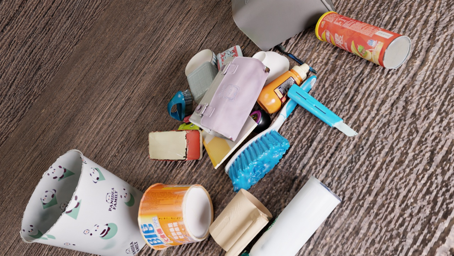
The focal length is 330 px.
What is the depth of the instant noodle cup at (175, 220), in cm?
72.9
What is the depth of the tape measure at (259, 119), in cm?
79.4
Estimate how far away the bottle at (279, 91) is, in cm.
79.1
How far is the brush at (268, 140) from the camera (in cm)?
73.8
